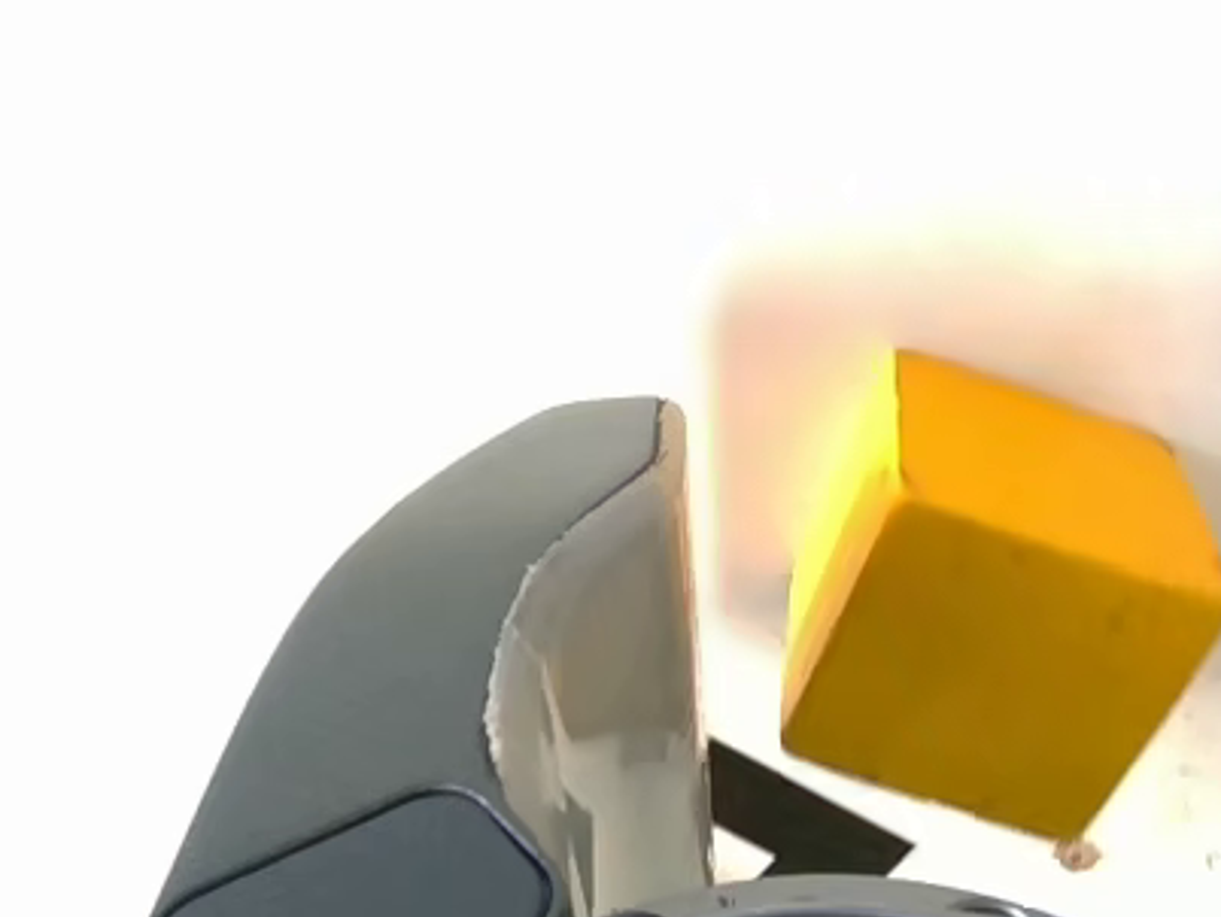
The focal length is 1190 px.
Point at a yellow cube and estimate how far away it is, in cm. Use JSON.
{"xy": [1009, 587], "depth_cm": 12.7}
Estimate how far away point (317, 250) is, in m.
0.165
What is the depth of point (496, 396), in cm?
17.3
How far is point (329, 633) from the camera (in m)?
0.086
